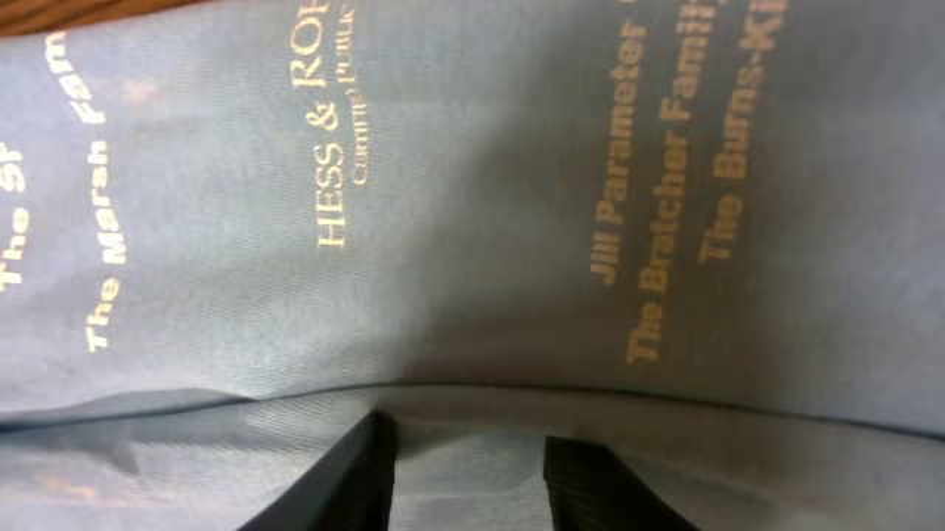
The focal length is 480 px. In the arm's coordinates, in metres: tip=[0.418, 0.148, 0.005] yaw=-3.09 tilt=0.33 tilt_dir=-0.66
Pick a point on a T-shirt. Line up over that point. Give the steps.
T-shirt: at (520, 220)
Going straight down, the gripper lands at: (474, 424)
Error right in the picture ≈ 0.008 m
Error up in the picture ≈ 0.043 m
Picture right, in the arm's axes = (cos(yaw), sin(yaw)) = (cos(-3.09), sin(-3.09)) = (-0.999, -0.052)
Picture up, in the arm's axes = (-sin(yaw), cos(yaw)) = (0.052, -0.999)
Move = error right · picture right + error up · picture up = 0.008 · (-0.999, -0.052) + 0.043 · (0.052, -0.999) = (-0.006, -0.043) m
Target = tip + move = (0.418, 0.148) + (-0.006, -0.043) = (0.412, 0.105) m
Length of the move = √((-0.006)² + (-0.043)²) = 0.043 m
Already lined up (within 0.02 m)? 0.043 ≥ 0.02, so no
